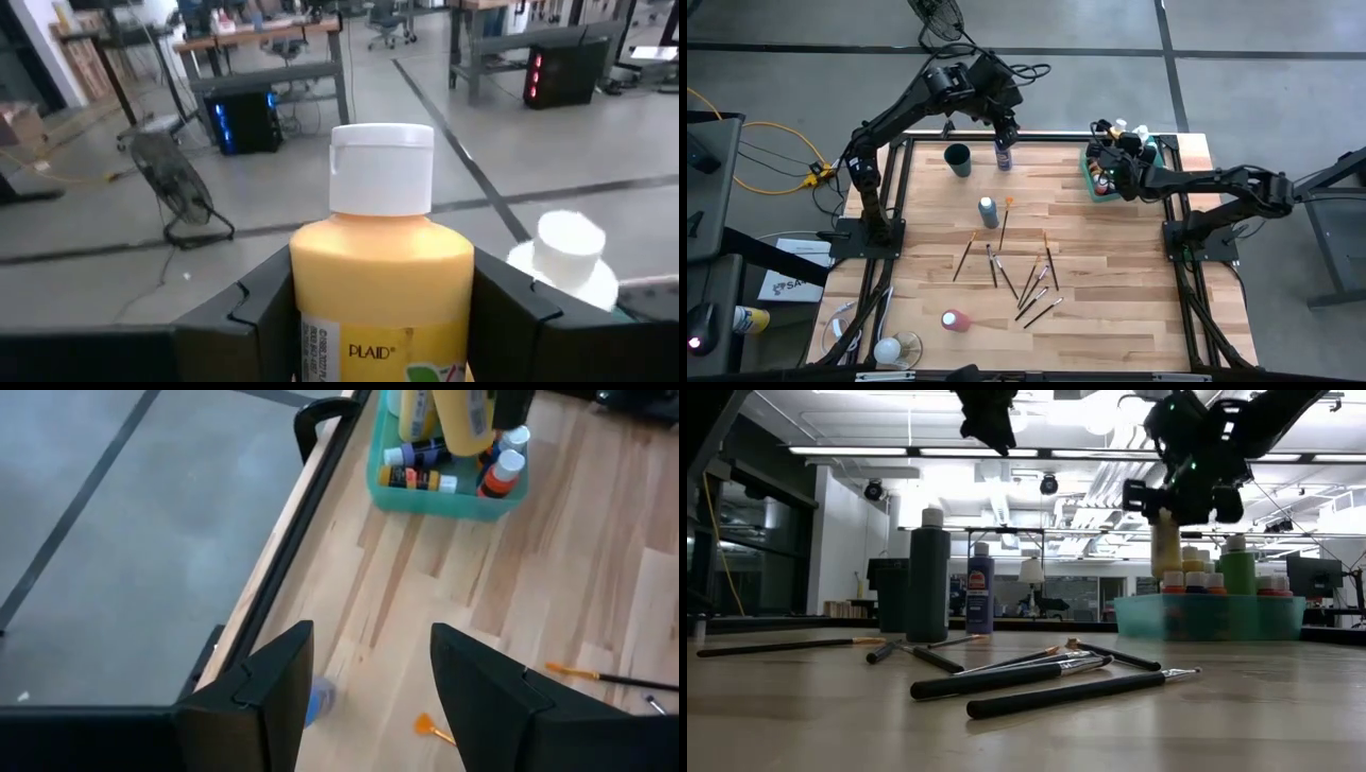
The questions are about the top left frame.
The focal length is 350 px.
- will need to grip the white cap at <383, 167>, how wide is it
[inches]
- 1.0 inches
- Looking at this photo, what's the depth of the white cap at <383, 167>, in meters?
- 0.080 meters
